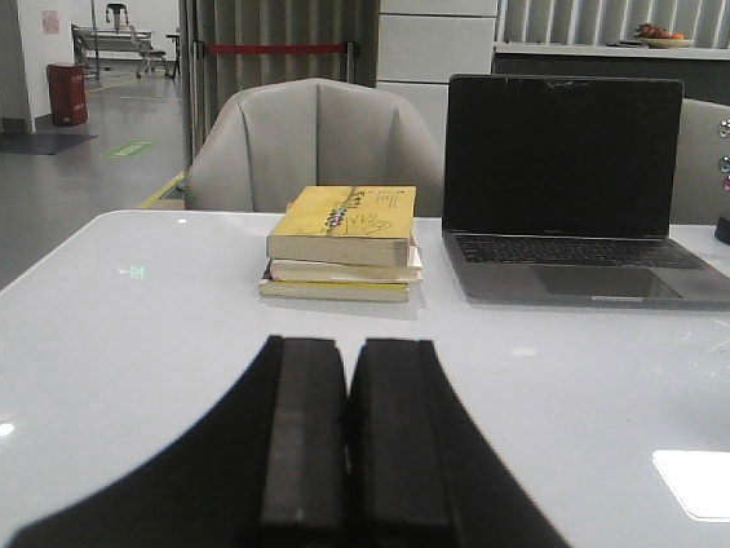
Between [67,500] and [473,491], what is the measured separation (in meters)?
0.366

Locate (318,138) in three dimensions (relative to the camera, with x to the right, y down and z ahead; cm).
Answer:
(-8.8, -25.7, 119.0)

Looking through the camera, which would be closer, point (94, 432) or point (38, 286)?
point (94, 432)

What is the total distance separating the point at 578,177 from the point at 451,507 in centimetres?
82.2

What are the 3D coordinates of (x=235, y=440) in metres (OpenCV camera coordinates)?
(-0.017, 0.021, 0.083)

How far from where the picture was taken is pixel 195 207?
1.062m

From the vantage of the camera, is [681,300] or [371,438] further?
[681,300]

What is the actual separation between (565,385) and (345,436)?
18.00 inches

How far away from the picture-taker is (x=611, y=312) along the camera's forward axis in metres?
0.647

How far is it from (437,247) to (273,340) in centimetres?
70.8

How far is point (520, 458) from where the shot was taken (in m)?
0.428

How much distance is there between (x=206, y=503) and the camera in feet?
0.225

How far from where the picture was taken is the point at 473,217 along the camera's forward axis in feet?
2.765

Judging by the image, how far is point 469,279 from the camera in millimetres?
693

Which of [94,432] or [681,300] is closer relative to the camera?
[94,432]

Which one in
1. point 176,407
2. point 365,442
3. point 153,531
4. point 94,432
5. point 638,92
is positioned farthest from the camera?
point 638,92

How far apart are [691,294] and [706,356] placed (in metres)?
0.126

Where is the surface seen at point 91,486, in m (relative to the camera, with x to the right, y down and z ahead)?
(-0.164, 0.127, 0.385)

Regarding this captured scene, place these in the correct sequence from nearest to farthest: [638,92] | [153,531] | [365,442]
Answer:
1. [153,531]
2. [365,442]
3. [638,92]

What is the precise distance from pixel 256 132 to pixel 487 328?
27.63 inches

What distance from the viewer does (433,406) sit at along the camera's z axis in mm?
94

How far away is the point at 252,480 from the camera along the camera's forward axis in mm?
75

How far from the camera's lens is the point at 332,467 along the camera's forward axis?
8.1cm
